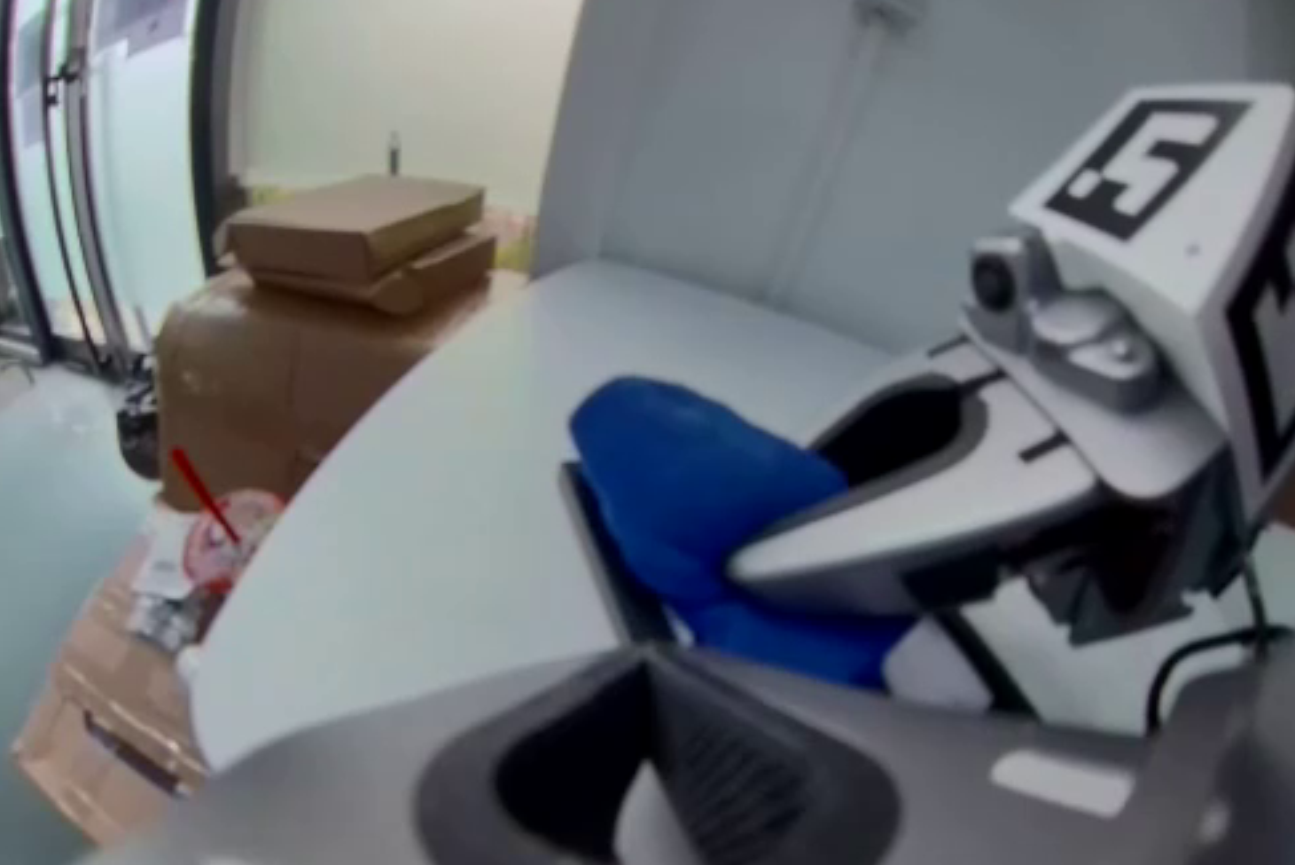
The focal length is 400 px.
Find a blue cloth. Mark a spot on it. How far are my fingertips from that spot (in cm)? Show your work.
Where the fingertips would meet: at (665, 632), depth ≈ 11.0 cm
Blue cloth: at (684, 480), depth ≈ 11.5 cm
Ahead = object depth - fingertip depth = 11.5 - 11.0 = 0.5 cm
Right of the fingertips ≈ 0.6 cm
Down from the fingertips ≈ -4.4 cm
Total distance = sqrt(ahead^2 + right^2 + down^2) = sqrt(0.5^2 + 0.6^2 + (-4.4)^2) = 4.5 cm
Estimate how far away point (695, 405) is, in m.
0.128
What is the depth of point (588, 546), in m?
0.145
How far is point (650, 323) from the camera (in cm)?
36.3
